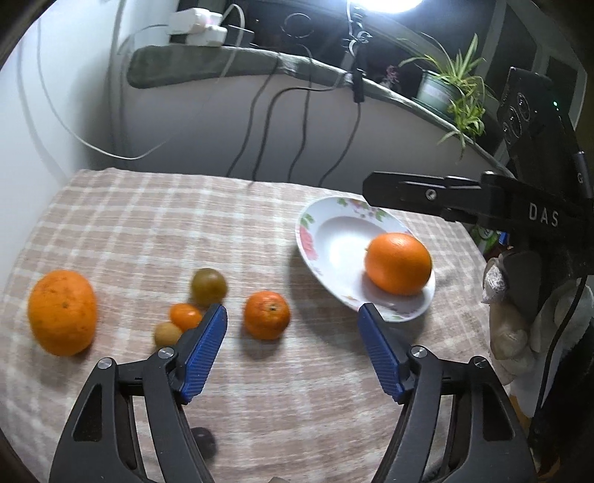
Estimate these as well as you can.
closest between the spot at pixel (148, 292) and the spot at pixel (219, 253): The spot at pixel (148, 292)
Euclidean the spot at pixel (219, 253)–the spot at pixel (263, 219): 7.6 centimeters
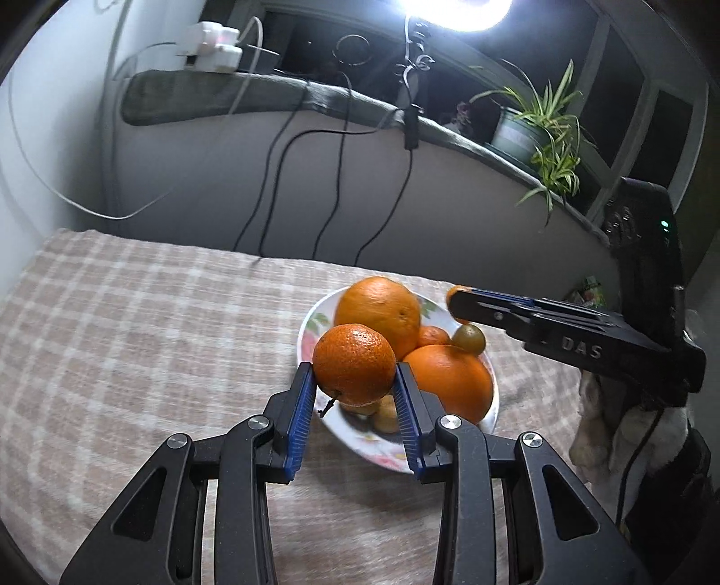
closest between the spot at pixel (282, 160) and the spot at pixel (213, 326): The spot at pixel (213, 326)
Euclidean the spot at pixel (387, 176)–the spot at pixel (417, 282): 17.4 centimeters
